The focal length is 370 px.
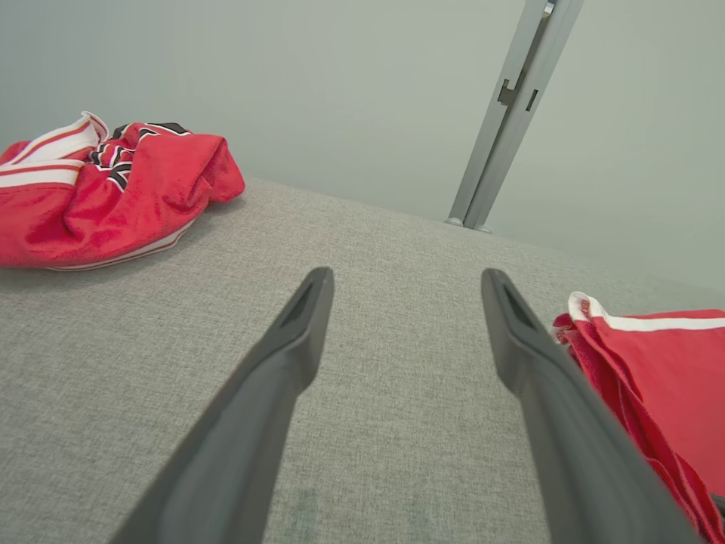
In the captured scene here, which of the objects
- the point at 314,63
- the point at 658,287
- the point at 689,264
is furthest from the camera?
the point at 689,264

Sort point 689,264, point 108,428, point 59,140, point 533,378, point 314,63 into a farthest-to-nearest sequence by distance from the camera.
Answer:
1. point 689,264
2. point 314,63
3. point 59,140
4. point 108,428
5. point 533,378

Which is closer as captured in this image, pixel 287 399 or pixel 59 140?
pixel 287 399

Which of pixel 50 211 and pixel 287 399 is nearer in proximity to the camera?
pixel 287 399

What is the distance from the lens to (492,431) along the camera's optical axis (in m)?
0.199

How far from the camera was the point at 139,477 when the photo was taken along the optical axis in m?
0.159

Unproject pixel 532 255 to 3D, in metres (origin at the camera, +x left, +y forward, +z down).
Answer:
(-0.187, 0.387, -0.019)

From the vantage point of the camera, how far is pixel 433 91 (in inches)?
23.00

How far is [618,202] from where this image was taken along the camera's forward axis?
2.157 feet

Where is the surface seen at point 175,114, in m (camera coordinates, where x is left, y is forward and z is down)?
(0.321, 0.647, -0.272)

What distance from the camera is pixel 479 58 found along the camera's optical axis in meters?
0.549

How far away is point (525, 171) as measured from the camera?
64.4 cm

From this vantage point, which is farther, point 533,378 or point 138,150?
point 138,150

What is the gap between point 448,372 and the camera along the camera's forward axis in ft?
0.738

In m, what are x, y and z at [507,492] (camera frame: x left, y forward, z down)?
(-0.071, 0.175, 0.108)

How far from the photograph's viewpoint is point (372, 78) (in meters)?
0.582

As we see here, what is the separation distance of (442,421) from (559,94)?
0.597 meters

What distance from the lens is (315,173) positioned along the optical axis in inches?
26.97

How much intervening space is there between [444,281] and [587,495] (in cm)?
25.2

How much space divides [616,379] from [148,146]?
1.126 feet

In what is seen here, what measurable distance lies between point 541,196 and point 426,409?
601mm

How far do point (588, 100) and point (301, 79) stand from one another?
476mm

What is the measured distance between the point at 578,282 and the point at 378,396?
261 mm
